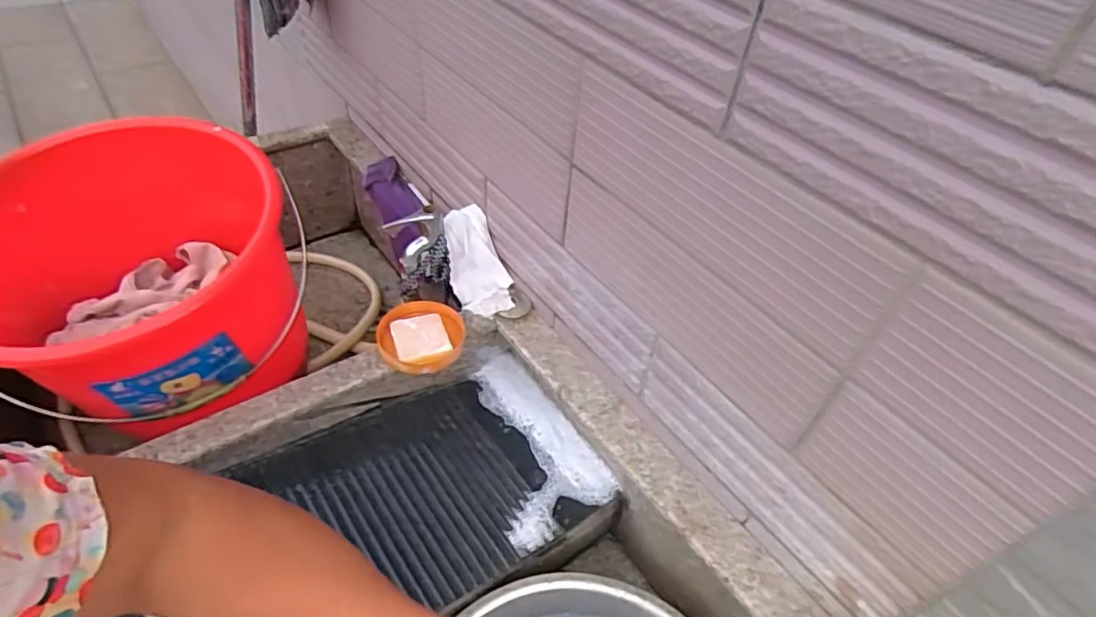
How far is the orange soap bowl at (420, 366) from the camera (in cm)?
68.2
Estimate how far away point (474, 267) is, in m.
0.719
